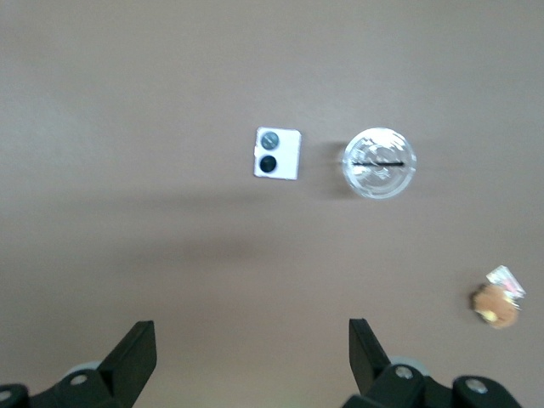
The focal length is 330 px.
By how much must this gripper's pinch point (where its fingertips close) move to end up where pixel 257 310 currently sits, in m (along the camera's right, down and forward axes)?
(-0.020, 0.143, 0.469)

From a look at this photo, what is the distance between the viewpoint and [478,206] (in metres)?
0.598

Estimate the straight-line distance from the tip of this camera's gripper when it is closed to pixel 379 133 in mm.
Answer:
375

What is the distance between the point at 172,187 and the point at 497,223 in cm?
60.2

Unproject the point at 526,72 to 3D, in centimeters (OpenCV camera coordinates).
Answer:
(43.4, -22.8, 56.1)

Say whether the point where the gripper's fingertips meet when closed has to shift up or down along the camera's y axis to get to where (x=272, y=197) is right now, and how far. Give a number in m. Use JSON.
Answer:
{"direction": "up", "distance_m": 0.074}

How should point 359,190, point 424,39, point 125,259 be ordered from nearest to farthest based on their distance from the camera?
point 359,190 → point 424,39 → point 125,259

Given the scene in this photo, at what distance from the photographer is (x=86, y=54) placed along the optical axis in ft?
1.847

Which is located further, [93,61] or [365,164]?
[93,61]

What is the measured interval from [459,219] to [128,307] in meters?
0.648

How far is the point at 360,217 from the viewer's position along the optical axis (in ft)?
1.979

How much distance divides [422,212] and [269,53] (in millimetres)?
393

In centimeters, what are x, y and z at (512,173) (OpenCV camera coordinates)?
(43.1, -5.7, 58.8)

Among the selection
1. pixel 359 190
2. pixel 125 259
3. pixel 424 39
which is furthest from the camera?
pixel 125 259

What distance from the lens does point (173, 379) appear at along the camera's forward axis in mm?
658

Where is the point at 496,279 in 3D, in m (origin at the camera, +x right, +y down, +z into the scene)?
(0.424, 0.141, 0.620)

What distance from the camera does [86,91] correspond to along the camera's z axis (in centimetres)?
57.2

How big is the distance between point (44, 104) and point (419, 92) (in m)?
0.659

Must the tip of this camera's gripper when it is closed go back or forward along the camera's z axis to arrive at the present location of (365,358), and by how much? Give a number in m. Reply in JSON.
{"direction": "back", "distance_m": 0.045}

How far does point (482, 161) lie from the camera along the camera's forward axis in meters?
0.585

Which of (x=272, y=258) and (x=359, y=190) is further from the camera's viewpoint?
(x=272, y=258)

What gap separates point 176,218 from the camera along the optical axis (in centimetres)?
60.7

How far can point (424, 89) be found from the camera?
567 millimetres

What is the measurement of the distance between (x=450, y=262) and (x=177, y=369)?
573 mm

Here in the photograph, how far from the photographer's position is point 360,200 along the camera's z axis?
1.963 ft

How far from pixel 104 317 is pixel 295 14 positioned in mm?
660
